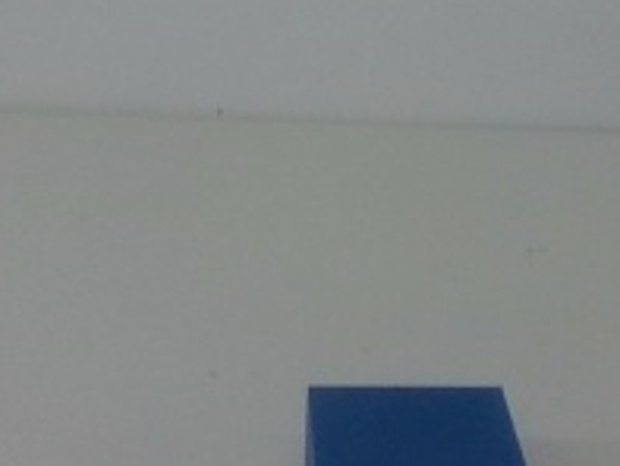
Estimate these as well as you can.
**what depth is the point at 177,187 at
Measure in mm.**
The camera is 593 millimeters from the point at 177,187.

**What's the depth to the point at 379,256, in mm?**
That's 541 millimeters.

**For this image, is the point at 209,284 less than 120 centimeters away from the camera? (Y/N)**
Y

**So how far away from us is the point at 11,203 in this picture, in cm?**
Estimated at 58.0 centimeters.

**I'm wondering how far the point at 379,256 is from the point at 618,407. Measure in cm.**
The distance is about 12.2 centimeters.

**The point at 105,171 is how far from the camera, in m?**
It's about 0.608 meters away.

